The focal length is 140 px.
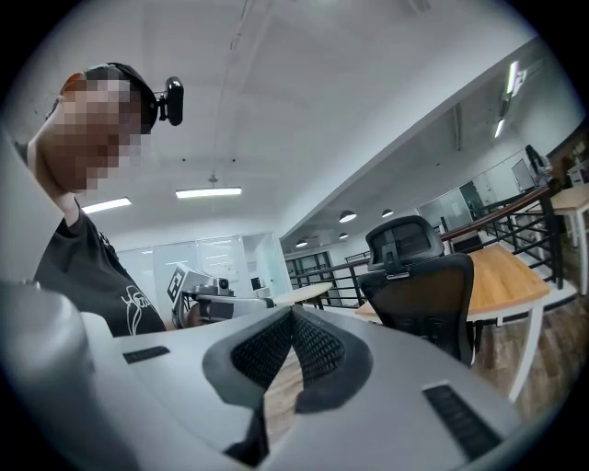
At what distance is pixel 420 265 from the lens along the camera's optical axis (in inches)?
15.60

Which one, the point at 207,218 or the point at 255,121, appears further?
the point at 207,218

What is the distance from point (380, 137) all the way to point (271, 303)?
223.0cm

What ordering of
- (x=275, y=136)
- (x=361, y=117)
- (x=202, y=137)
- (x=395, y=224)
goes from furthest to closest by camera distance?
1. (x=275, y=136)
2. (x=202, y=137)
3. (x=361, y=117)
4. (x=395, y=224)

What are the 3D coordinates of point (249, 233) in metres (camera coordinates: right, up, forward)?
(-1.262, 0.130, 3.913)

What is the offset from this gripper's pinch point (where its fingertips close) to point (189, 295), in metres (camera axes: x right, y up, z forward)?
(-0.146, -0.032, 0.061)

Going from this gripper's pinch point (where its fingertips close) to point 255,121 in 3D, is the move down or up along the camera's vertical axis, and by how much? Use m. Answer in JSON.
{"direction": "up", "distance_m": 2.292}

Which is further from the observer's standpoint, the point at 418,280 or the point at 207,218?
the point at 207,218

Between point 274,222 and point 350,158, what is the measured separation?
2.90 meters

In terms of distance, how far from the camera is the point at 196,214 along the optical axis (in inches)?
139.56

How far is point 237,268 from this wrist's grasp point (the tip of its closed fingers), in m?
3.74

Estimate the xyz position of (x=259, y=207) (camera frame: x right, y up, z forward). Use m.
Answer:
(-1.081, 0.976, 4.353)

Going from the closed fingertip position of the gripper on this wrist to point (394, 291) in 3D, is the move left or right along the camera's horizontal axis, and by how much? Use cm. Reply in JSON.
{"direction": "right", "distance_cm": 46.3}

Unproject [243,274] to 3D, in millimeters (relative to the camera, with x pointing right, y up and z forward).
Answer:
(-1313, -968, 3466)

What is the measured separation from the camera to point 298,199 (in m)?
3.29

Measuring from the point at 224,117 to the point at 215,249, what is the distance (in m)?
3.05

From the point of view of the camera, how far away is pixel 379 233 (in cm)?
56.7

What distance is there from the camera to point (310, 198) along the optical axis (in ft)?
9.40

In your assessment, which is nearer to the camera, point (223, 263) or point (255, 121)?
point (255, 121)

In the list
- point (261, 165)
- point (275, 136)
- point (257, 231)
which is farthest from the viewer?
point (257, 231)

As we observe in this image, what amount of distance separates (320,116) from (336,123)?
1.693 ft

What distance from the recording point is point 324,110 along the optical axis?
6.958ft

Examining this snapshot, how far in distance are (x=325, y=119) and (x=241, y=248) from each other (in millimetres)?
3650

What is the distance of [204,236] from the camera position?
341.8 centimetres

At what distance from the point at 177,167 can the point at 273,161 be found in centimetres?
233.9

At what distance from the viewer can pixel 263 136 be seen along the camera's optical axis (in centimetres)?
253.6

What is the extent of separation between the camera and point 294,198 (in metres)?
3.48
